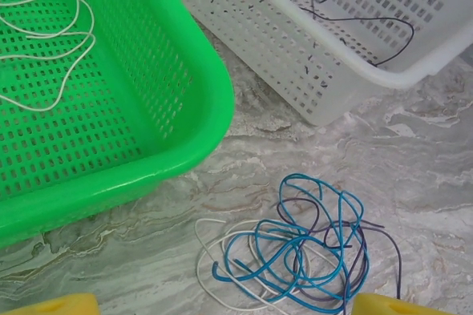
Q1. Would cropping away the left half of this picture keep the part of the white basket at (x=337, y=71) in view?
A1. Yes.

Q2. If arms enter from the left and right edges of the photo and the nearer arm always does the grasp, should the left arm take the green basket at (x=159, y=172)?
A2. Yes.

